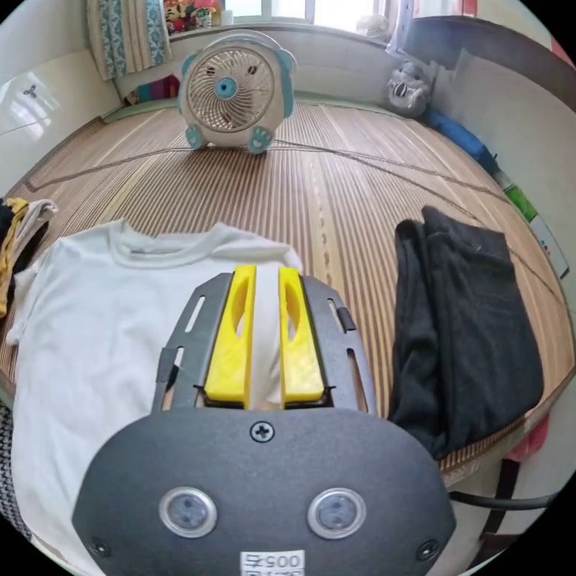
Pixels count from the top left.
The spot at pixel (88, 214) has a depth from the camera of 33.5 cm.
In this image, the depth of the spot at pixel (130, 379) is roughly 21.3 cm.
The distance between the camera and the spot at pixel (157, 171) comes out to 42.4 cm.
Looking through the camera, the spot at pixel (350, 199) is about 40.3 cm away.
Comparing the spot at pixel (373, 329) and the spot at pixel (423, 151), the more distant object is the spot at pixel (423, 151).
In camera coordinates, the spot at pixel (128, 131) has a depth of 64.0 cm.
